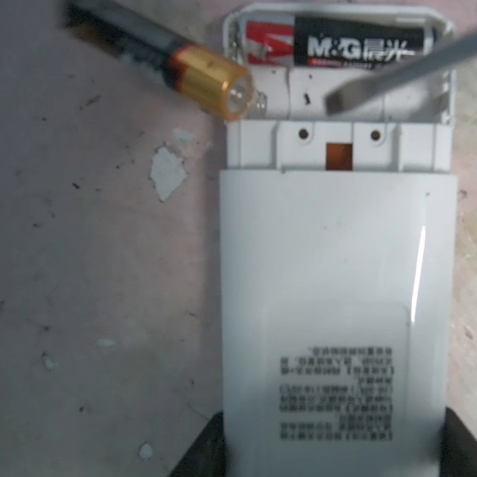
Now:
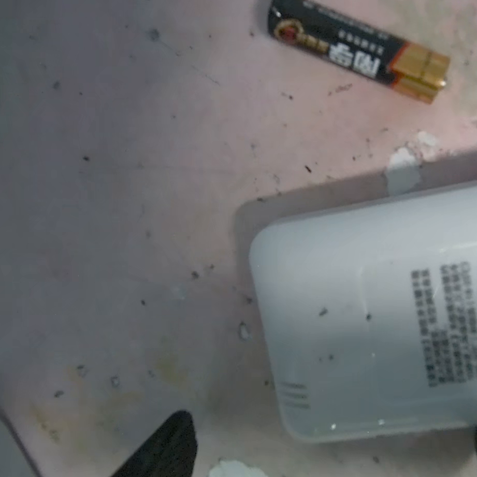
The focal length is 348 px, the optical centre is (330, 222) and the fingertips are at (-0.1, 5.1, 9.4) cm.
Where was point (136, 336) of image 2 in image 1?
out of view
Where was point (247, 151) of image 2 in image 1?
[12, 180]
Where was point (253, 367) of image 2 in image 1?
[65, 395]
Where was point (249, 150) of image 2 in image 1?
[14, 179]
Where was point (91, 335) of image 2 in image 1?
out of view
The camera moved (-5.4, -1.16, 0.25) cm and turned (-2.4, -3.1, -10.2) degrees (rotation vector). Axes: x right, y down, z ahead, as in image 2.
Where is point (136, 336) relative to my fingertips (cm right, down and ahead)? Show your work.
In image 1: out of view, so can't triangulate
Depth by eye ≈ 10.4 cm
Right of the camera ≈ -5.8 cm
Down from the camera ≈ 3.1 cm
From the fingertips = (right, down, depth) - fingertips = (-5.8, 3.1, 10.4) - (-0.1, 5.1, 9.4) = (-5.7, -2.0, 1.0) cm
Between the fingers? no
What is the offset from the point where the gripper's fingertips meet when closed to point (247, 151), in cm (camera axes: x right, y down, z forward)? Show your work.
In image 1: (12, 180)
Lens distortion: small
With the camera's turn undone = (12, 180) rotated by (2.4, 3.1, 10.2) degrees = (55, 115)
Disparity in x = 55 - 247 = -192 px
Pixels from centre = 55 - 330 = -275 px
Depth = (focal length × move right - pixels from centre × move ahead) / disparity = (348 × (-5.4) - (-275) × 0.25) / (-192) = (-1879.2 - (-68.75)) / (-192) = -1810.45 / (-192) = 9.4 cm
Right of the camera = (x - centre x) × depth / focal length = (247 - 330) × 9.4 / 348 = -2.2 cm
Down from the camera = (y - centre y) × depth / focal length = (151 - 222) × 9.4 / 348 = -1.9 cm
From the fingertips = (right, down, depth) - fingertips = (-2.2, -1.9, 9.4) - (-0.1, 5.1, 9.4) = (-2.1, -7.0, 0.0) cm
Between the fingers? no
